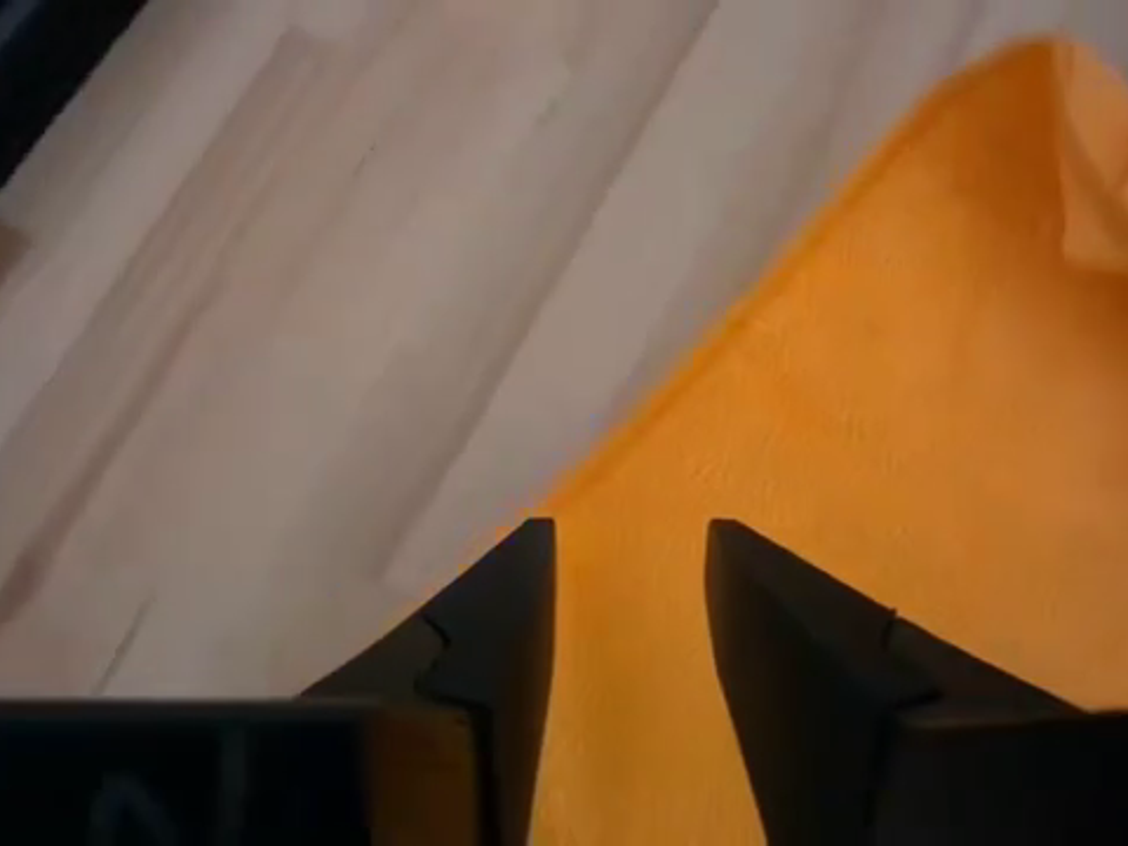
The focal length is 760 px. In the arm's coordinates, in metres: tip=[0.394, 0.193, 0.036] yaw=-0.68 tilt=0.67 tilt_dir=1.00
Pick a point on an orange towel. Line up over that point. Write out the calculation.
Orange towel: pixel (997, 407)
Spot straight below the gripper: (648, 590)
Error right in the picture ≈ 0.068 m
Error up in the picture ≈ 0.033 m
Picture right, in the arm's axes = (cos(yaw), sin(yaw)) = (cos(-0.68), sin(-0.68)) = (0.778, -0.629)
Picture up, in the arm's axes = (-sin(yaw), cos(yaw)) = (0.629, 0.778)
Move = error right · picture right + error up · picture up = 0.068 · (0.778, -0.629) + 0.033 · (0.629, 0.778) = (0.074, -0.017) m
Target = tip + move = (0.394, 0.193) + (0.074, -0.017) = (0.468, 0.176) m
Length of the move = √(0.074² + (-0.017)²) = 0.076 m
Lined up to begin with (within 0.02 m)? 0.076 ≥ 0.02, so no
